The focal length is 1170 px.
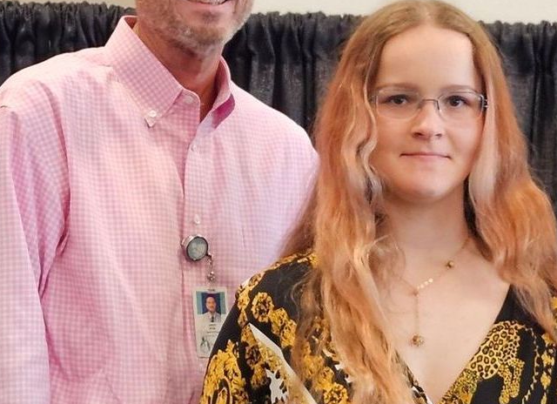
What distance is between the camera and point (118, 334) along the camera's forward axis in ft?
6.41

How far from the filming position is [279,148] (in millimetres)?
2245

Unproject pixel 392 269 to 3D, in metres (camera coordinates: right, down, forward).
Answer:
(0.17, 0.10, 1.77)

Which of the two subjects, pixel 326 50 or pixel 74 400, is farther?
pixel 326 50

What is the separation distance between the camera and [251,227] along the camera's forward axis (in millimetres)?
2116

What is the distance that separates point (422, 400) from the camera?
1.62 metres

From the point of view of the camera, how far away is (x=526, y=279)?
178 centimetres

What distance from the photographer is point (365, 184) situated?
1.78 metres

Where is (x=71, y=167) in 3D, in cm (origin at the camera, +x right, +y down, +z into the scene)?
(-35, -6, 200)

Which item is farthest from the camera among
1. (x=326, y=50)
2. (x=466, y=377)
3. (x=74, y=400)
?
(x=326, y=50)

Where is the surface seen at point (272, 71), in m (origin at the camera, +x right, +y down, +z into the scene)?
(-0.01, -0.34, 3.07)

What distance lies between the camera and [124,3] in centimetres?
353

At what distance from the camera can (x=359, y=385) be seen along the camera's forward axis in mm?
1617

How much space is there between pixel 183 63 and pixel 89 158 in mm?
269

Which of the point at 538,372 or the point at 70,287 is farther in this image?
the point at 70,287

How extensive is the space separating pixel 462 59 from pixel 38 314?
2.61ft

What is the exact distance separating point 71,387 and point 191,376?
200mm

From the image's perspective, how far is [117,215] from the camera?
2013 millimetres

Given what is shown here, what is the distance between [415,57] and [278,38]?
1306 mm

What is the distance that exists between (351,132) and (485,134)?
0.67ft

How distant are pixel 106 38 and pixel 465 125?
1.56m

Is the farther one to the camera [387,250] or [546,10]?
[546,10]

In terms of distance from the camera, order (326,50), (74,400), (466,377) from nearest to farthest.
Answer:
(466,377), (74,400), (326,50)
